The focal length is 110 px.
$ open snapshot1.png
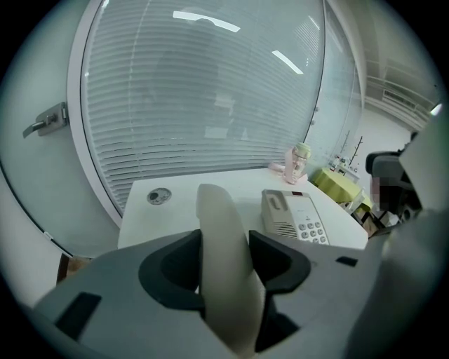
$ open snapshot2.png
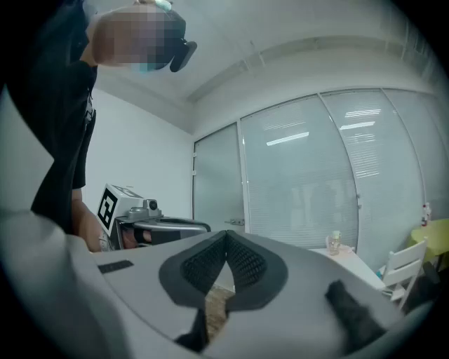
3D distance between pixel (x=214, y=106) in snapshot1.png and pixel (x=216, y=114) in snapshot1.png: 1.0 in.
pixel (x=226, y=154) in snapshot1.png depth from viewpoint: 17.7 in.
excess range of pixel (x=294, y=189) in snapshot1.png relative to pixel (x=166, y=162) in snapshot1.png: 2.6 in.
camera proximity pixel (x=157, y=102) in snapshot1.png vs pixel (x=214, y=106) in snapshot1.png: Pixel (x=157, y=102) in snapshot1.png.
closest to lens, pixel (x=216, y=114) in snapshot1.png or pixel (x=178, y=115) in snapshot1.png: Pixel (x=178, y=115) in snapshot1.png.
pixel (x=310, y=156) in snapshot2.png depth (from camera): 34.4 in.
